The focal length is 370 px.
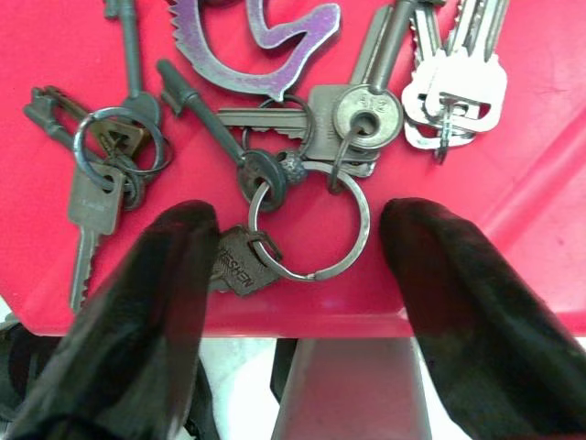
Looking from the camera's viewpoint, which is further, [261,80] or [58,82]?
[58,82]

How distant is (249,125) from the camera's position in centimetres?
10.6

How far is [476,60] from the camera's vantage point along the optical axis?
9.3 cm

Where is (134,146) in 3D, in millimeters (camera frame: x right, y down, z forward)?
(-49, -22, 115)

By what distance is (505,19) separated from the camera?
0.10 metres

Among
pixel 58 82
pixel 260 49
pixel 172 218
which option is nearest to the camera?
pixel 172 218

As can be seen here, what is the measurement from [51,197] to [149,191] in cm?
4.3

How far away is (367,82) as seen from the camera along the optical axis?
0.10 m

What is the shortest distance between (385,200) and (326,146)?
0.02 metres

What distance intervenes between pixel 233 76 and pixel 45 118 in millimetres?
69

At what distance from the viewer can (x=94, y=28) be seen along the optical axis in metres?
0.13

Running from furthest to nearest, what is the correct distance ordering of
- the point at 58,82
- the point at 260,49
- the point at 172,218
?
the point at 58,82, the point at 260,49, the point at 172,218

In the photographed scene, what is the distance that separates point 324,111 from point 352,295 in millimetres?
52

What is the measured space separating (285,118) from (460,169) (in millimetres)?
50

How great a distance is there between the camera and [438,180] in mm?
101

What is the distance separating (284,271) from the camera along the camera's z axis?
10.4cm

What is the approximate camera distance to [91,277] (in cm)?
12.6

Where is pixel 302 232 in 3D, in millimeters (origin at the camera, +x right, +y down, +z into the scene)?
(3, 4, 107)

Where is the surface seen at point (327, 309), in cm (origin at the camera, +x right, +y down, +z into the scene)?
(1.1, 2.7, 10.8)

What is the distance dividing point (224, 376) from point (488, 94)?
2.091 feet

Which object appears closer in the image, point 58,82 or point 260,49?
point 260,49

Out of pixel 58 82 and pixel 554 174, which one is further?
pixel 58 82

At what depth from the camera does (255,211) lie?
0.10 metres
